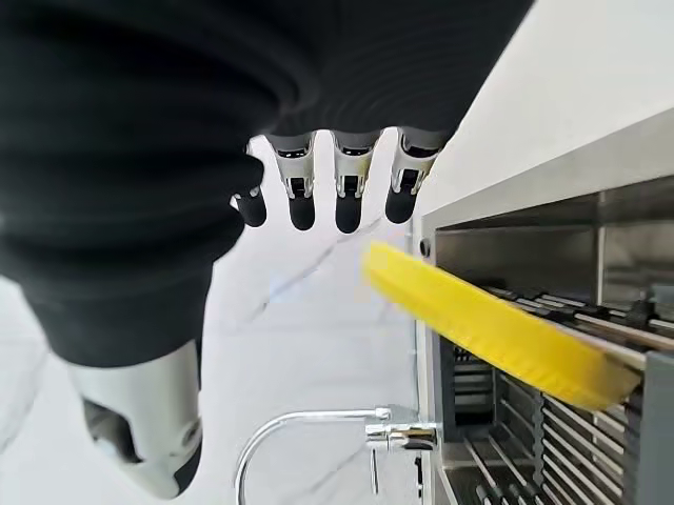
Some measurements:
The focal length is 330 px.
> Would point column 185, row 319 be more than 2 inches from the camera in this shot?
yes
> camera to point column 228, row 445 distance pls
23.4 inches
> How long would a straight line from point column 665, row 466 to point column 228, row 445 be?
24.0 inches
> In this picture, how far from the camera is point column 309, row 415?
22.9 inches
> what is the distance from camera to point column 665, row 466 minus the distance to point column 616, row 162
-1.2 inches
